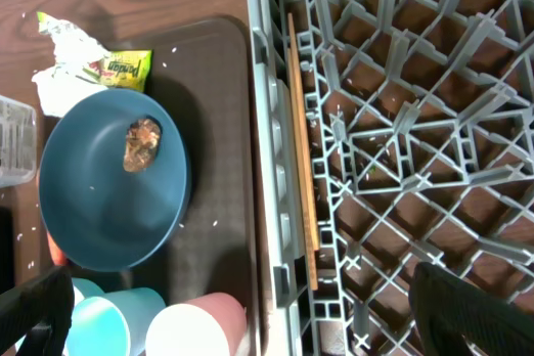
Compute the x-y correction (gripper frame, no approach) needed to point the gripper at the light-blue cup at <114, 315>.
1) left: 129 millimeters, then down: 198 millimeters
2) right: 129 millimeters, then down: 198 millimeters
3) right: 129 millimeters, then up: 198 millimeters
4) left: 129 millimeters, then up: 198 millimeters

1)

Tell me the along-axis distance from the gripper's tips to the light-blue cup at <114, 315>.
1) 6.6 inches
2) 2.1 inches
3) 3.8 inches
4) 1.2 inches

1)

